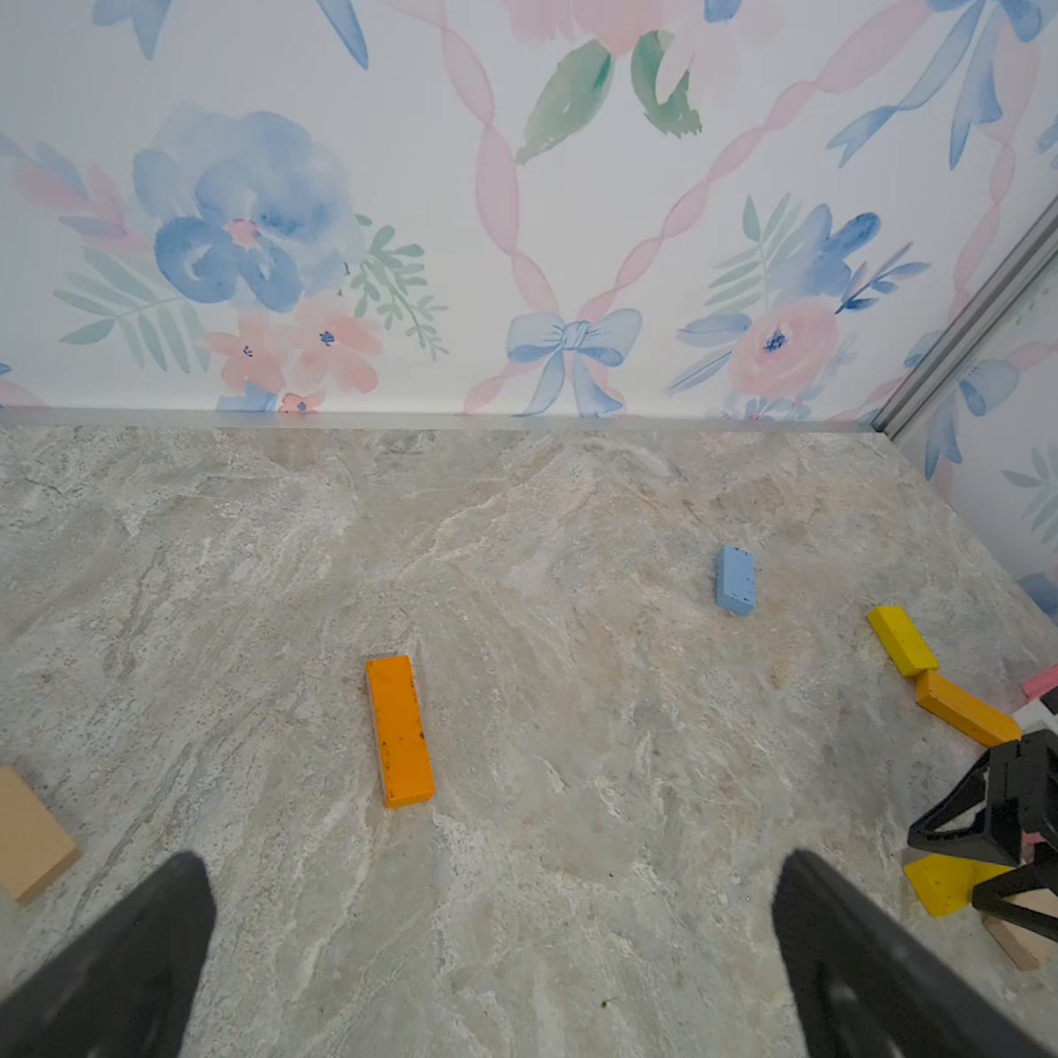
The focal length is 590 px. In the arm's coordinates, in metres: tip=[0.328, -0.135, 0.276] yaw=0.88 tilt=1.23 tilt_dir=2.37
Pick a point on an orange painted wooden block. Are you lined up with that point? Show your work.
Orange painted wooden block: pixel (406, 765)
Where the gripper would land, going straight down: (373, 1039)
Gap right in the image ≈ 0.001 m
Gap up in the image ≈ 0.116 m
Image right, in the arm's axes = (cos(yaw), sin(yaw)) = (cos(0.88), sin(0.88)) = (0.637, 0.771)
Image up, in the arm's axes = (-sin(yaw), cos(yaw)) = (-0.771, 0.637)
Move = gap right · image right + gap up · image up = 0.001 · (0.637, 0.771) + 0.116 · (-0.771, 0.637) = (-0.089, 0.075) m
Target = tip + move = (0.328, -0.135) + (-0.089, 0.075) = (0.239, -0.060) m
Distance to move = √((-0.089)² + 0.075²) = 0.116 m
Lined up (within 0.02 m)? 0.116 ≥ 0.02, so no
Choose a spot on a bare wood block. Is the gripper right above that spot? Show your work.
Bare wood block: pixel (1, 817)
Where the gripper would land, going straight down: (373, 1039)
Gap right in the image ≈ -0.193 m
Gap up in the image ≈ 0.074 m
Image right, in the arm's axes = (cos(yaw), sin(yaw)) = (cos(0.88), sin(0.88)) = (0.637, 0.771)
Image up, in the arm's axes = (-sin(yaw), cos(yaw)) = (-0.771, 0.637)
Move = gap right · image right + gap up · image up = -0.193 · (0.637, 0.771) + 0.074 · (-0.771, 0.637) = (-0.180, -0.102) m
Target = tip + move = (0.328, -0.135) + (-0.180, -0.102) = (0.148, -0.237) m
Distance to move = √((-0.180)² + (-0.102)²) = 0.207 m
Lined up (within 0.02 m)? 0.207 ≥ 0.02, so no
